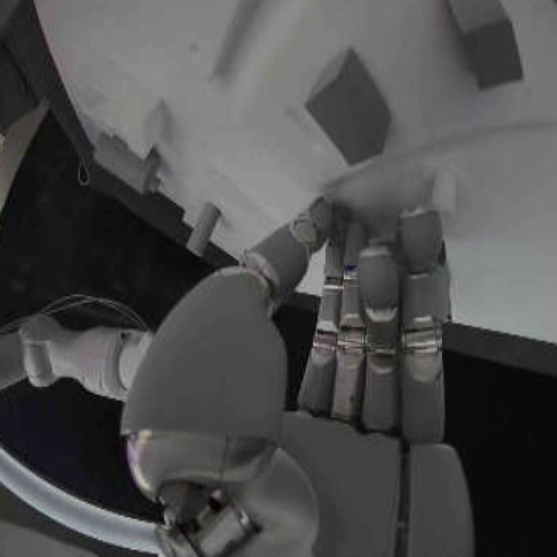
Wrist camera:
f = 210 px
Prompt: Seen from the camera, which is farther off, the dark block near (349, 103) or the spot at pixel (287, 183)? Reply in plain English.
Response: The more distant is the spot at pixel (287, 183).

Prompt: Which has the larger depth value, the spot at pixel (240, 214) or the spot at pixel (444, 109)? Reply in plain English.
Response: It's the spot at pixel (240, 214).

Prompt: The spot at pixel (247, 207) or the spot at pixel (266, 169): which one is farther away from the camera? Reply in plain English.
Response: My answer is the spot at pixel (247, 207).

Prompt: How much is the distance from the spot at pixel (131, 180) to the dark block near (349, 103), in m? Reply in plain English.
Response: About 0.190 m.

Prompt: Report the point-to-point distance between the spot at pixel (266, 169) and the spot at pixel (247, 207). Report lengths in m. Reply in plain English.
Response: Looks like 0.043 m.

Prompt: Depth of the spot at pixel (197, 234) from the viewer, in m? Reply in plain English.
Response: Estimated at 0.167 m.

Prompt: Guess how far the spot at pixel (131, 180) is from the lens. Report lengths in m. Reply in plain English.
Response: Estimated at 0.155 m.

